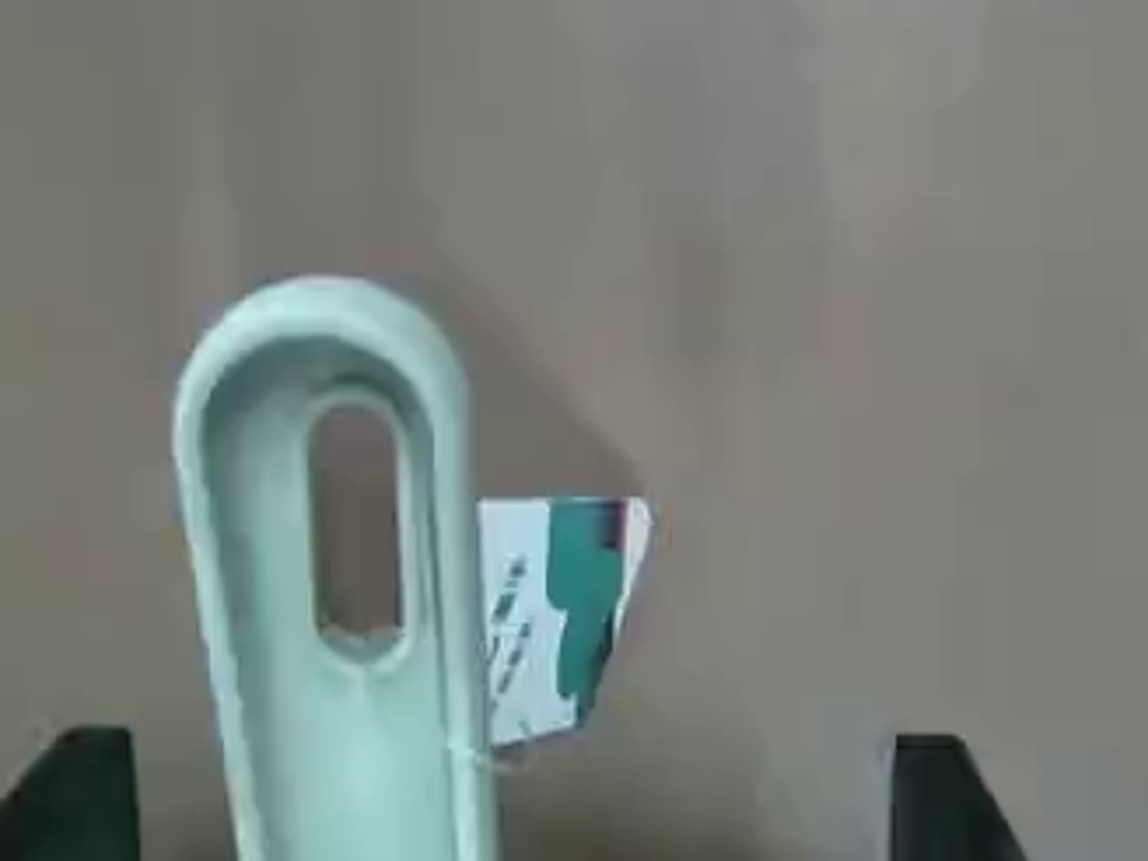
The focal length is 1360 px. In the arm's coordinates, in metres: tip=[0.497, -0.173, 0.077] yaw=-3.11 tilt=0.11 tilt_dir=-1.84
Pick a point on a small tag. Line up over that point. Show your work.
Small tag: pixel (561, 561)
Spot straight below the gripper: (538, 614)
Offset right in the image ~ 0.004 m
Offset up in the image ~ 0.008 m
Image right, in the arm's axes = (cos(yaw), sin(yaw)) = (cos(-3.11), sin(-3.11)) = (-1.000, -0.032)
Image up, in the arm's axes = (-sin(yaw), cos(yaw)) = (0.032, -1.000)
Move = offset right * image right + offset up * image up = 0.004 * (-1.000, -0.032) + 0.008 * (0.032, -1.000) = (-0.004, -0.008) m
New position = tip + move = (0.497, -0.173) + (-0.004, -0.008) = (0.493, -0.181) m
Distance to move = sqrt((-0.004)**2 + (-0.008)**2) = 0.009 m
Lined up before moving (within 0.02 m)? 0.009 < 0.02, so yes
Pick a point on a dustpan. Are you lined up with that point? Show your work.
Dustpan: pixel (351, 736)
Spot straight below the gripper: (538, 614)
Offset right in the image ~ -0.024 m
Offset up in the image ~ -0.006 m
Image right, in the arm's axes = (cos(yaw), sin(yaw)) = (cos(-3.11), sin(-3.11)) = (-1.000, -0.032)
Image up, in the arm's axes = (-sin(yaw), cos(yaw)) = (0.032, -1.000)
Move = offset right * image right + offset up * image up = -0.024 * (-1.000, -0.032) + (-0.006) * (0.032, -1.000) = (0.024, 0.007) m
New position = tip + move = (0.497, -0.173) + (0.024, 0.007) = (0.521, -0.166) m
Distance to move = sqrt(0.024**2 + 0.007**2) = 0.025 m
Lined up (within 0.02 m)? 0.025 >= 0.02, so no
